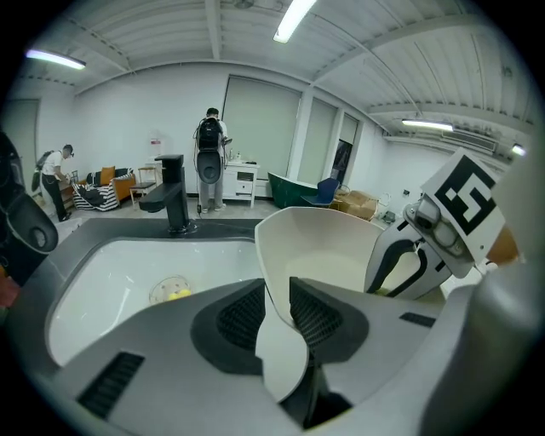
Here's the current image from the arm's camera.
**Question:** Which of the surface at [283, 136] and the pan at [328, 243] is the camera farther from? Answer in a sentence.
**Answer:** The surface at [283, 136] is the more distant one.

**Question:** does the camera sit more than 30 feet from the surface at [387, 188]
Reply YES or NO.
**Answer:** NO.

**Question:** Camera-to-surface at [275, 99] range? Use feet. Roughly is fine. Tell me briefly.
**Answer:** 7 feet from the camera.

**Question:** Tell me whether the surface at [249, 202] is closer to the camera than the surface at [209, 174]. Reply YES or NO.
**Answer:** NO.

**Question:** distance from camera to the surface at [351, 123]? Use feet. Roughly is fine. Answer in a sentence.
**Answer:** I'd say 9 feet.

